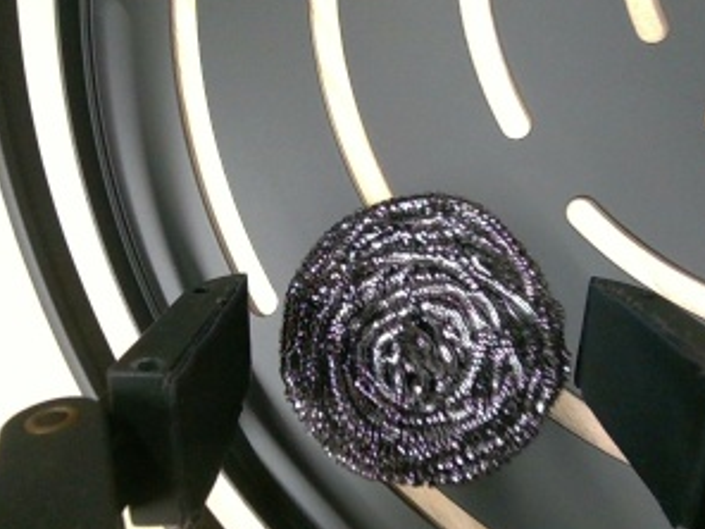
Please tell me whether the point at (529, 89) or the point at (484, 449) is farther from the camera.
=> the point at (529, 89)
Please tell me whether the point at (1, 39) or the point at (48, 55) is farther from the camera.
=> the point at (48, 55)
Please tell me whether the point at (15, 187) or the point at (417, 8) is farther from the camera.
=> the point at (417, 8)
